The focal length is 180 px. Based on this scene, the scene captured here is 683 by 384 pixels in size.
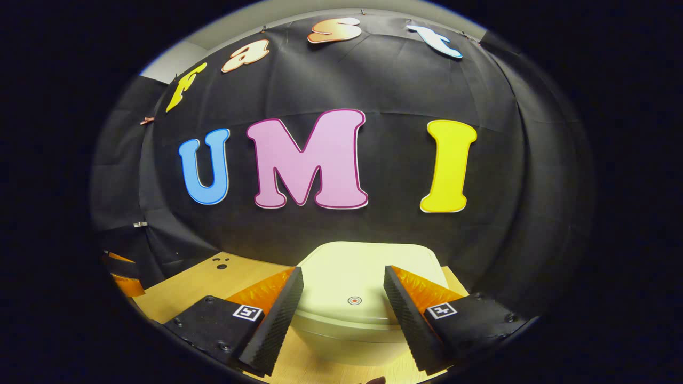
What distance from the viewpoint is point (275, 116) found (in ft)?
1.381

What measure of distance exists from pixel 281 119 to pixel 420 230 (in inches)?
22.27

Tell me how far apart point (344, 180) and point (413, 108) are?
0.299 m

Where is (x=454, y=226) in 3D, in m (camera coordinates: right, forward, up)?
(0.361, 0.457, -0.108)

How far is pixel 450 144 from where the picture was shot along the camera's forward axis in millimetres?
372

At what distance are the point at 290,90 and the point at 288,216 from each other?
446 millimetres

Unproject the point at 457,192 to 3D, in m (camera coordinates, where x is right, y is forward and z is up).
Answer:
(0.338, 0.417, 0.016)

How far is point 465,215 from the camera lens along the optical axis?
1.432 ft

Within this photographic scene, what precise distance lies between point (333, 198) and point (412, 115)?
34.1 centimetres

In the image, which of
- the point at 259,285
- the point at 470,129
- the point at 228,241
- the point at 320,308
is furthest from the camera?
the point at 228,241

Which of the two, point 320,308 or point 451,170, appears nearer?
point 320,308

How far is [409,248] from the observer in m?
0.276

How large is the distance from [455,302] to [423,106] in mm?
479

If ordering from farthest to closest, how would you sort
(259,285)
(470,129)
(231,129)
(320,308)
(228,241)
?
(228,241) > (231,129) > (470,129) > (320,308) > (259,285)

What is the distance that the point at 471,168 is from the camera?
1.255 ft

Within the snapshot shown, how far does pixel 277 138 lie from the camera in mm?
439

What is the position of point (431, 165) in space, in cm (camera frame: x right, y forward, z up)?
(23.9, 40.7, 9.9)

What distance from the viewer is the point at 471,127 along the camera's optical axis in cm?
34.0

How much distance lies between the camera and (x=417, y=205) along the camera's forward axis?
1.493ft

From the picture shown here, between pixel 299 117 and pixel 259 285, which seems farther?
pixel 299 117

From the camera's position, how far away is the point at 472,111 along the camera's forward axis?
32.3 centimetres

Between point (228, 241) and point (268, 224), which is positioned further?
point (228, 241)

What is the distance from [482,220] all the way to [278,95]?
0.799 m
